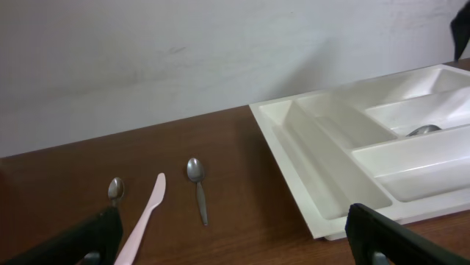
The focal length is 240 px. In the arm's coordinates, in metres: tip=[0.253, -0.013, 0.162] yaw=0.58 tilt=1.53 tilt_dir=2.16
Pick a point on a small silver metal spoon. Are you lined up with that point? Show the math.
Small silver metal spoon: at (116, 186)
Spot straight below the gripper: below the picture
Gap right in the picture ≈ -0.231 m
Gap up in the picture ≈ 0.239 m
Picture right, in the arm's axes = (cos(yaw), sin(yaw)) = (cos(0.58), sin(0.58)) = (0.836, 0.548)
Picture up, in the arm's axes = (-sin(yaw), cos(yaw)) = (-0.548, 0.836)
Move = gap right * picture right + gap up * picture up = -0.231 * (0.836, 0.548) + 0.239 * (-0.548, 0.836) = (-0.324, 0.073) m
Target = tip + move = (0.253, -0.013) + (-0.324, 0.073) = (-0.071, 0.060) m
Length of the move = sqrt((-0.324)^2 + 0.073^2) = 0.332 m
Lined up (within 0.02 m)? 0.332 >= 0.02, so no
